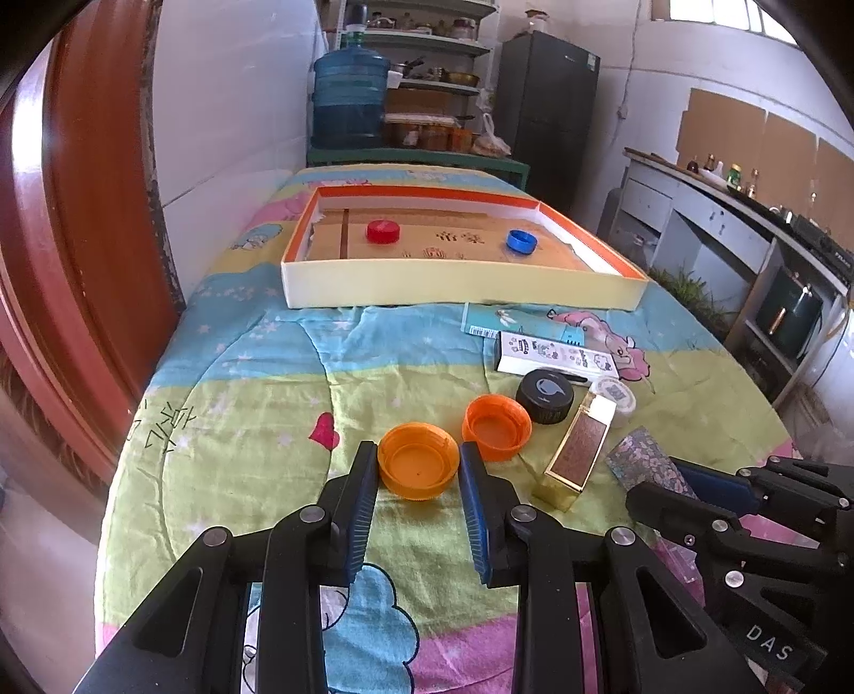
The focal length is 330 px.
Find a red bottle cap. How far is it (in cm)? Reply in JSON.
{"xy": [380, 230], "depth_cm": 27.2}
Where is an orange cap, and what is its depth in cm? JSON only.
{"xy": [419, 456], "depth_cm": 12.5}
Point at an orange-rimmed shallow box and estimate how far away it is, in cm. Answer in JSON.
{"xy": [449, 235], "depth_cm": 30.9}
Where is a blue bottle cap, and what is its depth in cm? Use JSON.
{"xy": [520, 242], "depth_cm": 29.6}
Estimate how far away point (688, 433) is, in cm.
15.4
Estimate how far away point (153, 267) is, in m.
0.156
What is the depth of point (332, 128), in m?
0.886
